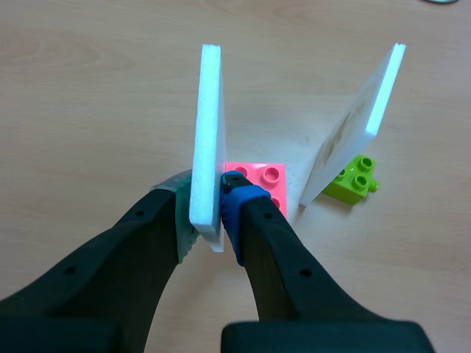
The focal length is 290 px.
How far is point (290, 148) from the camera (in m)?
0.241
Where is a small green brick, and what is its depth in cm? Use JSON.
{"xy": [350, 187], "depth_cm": 20.6}
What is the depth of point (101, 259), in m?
0.065
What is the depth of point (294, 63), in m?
0.285
